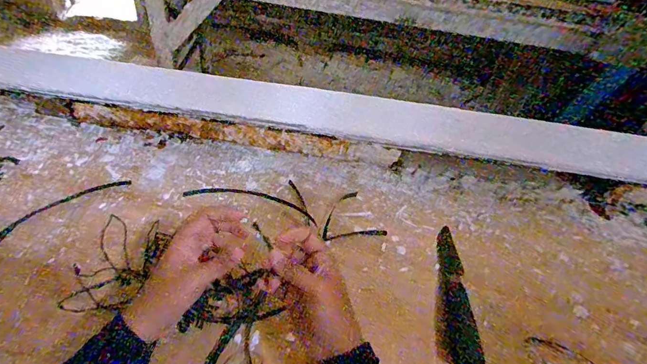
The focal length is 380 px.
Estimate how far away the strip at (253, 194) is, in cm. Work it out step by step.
Edges: (183, 192), (314, 219)
True size ≈ 19.9 cm
Size in pixels = sqrt((314 - 183)^2 + (219 - 192)^2) = 134 px
Distance = focal length * true size / size in pixels = 380 * 19.9 / 134 = 56.4 cm
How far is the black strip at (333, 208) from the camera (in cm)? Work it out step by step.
Edges: (354, 191), (322, 239)
True size ≈ 8.5 cm
Size in pixels = sqrt((354 - 322)^2 + (239 - 191)^2) = 58 px
Distance = focal length * true size / size in pixels = 380 * 8.5 / 58 = 55.7 cm
